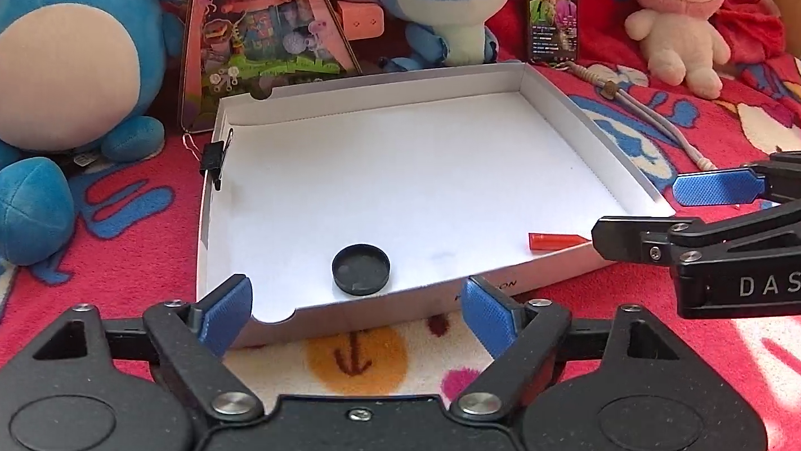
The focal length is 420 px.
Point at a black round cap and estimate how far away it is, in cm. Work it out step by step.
Pixel: (361, 268)
Edges: (331, 270), (390, 270)
Span in pixels = 390 - 331 = 59 px
Physical span ≈ 3.4 cm
Depth = focal length × physical span / span in pixels = 420 × 3.4 / 59 = 24.2 cm
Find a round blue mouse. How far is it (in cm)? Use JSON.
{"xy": [58, 49], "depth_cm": 24.9}
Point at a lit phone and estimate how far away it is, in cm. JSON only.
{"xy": [552, 1], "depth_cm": 45.5}
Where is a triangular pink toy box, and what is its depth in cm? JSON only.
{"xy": [255, 10], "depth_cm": 33.8}
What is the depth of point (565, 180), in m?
0.305
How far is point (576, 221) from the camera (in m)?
0.271
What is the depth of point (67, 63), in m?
0.256
